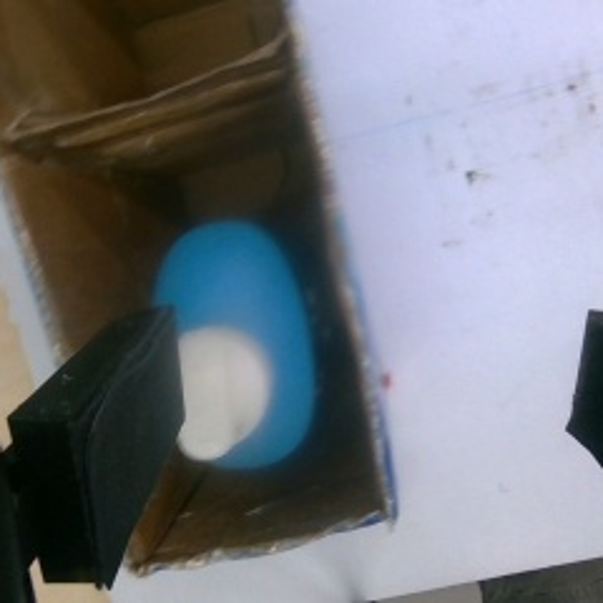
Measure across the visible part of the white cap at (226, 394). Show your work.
Real size ≈ 3.8 cm
Opposite edges: (226, 327), (226, 450)
Apparent size = 450 − 327 = 123 px
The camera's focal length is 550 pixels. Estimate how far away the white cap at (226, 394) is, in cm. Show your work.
Distance = focal length × real size / apparent size = 550 × 3.8 / 123 = 17.0 cm
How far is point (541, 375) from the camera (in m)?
0.338
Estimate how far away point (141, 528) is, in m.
0.198
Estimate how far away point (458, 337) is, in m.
0.338
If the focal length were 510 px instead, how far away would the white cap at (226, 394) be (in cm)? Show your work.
Distance = focal length × real size / apparent size = 510 × 3.8 / 123 = 15.8 cm
